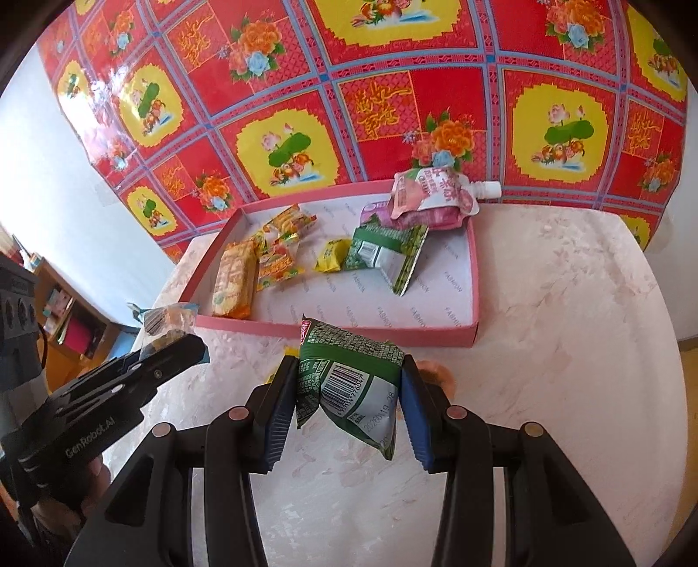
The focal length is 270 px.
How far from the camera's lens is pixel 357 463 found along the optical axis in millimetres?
144

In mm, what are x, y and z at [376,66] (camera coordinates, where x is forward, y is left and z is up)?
(168, -22, 192)

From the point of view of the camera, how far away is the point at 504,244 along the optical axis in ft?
0.697

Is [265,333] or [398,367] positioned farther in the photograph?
[265,333]

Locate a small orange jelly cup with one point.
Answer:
[436, 375]

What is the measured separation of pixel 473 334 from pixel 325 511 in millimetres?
149

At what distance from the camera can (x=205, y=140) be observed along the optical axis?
0.247 m

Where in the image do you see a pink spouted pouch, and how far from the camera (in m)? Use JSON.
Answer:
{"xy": [431, 198], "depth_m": 0.198}

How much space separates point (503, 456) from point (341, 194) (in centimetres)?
28.5

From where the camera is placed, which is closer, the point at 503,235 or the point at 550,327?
the point at 550,327

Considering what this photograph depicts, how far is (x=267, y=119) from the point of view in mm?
225

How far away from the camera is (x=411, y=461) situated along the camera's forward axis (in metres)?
0.137

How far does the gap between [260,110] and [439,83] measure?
0.573ft

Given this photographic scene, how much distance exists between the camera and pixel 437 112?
0.633ft

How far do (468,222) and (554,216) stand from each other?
0.117 meters

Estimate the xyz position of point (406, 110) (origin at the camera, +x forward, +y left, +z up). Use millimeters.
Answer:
(199, -51, 165)

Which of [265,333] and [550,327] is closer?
[550,327]

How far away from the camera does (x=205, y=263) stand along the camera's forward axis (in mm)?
281

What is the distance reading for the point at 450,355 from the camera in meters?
0.172
